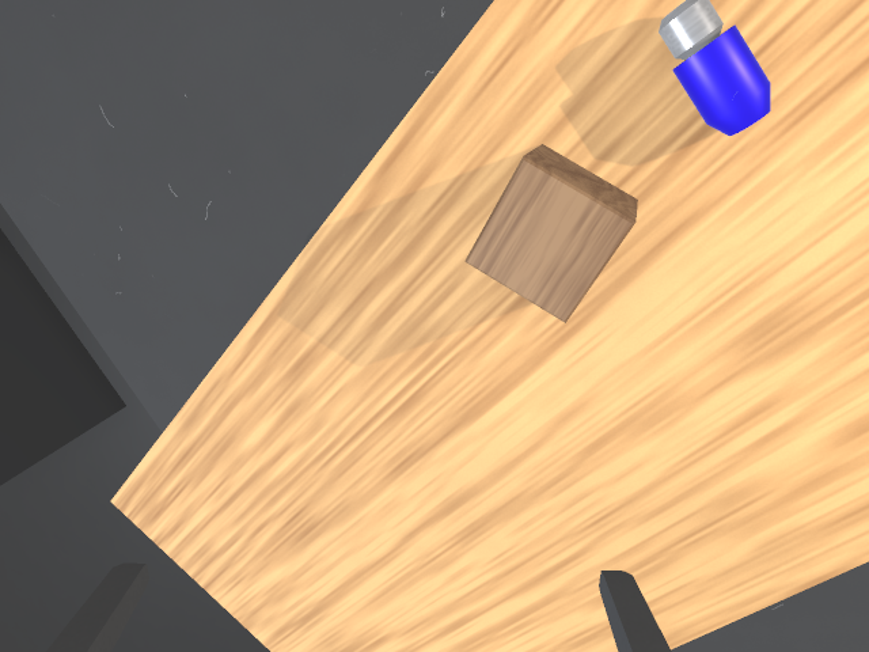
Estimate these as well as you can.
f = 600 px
To aim the arm at the plug, jog it 93 millimetres right and 94 millimetres up.
The forward distance from the fingertips along the tool axis to the plug is 97 millimetres.
Along the tool axis, the block sits beyond the tool tip by 93 millimetres.
To line the gripper up with the block, it needs to move 49 millimetres right.
The fingertips would draw even with the spot at (534, 436) after a forward move of 134 millimetres.
Depth aside, aligning with the spot at (615, 103) needs a move of 73 millimetres right and 84 millimetres up.
Ignoring sideways offset, the spot at (615, 103) is ahead of the fingertips along the gripper's pointing direction by 125 millimetres.
The horizontal offset in the image from the tool tip to the spot at (534, 436) is 55 millimetres right.
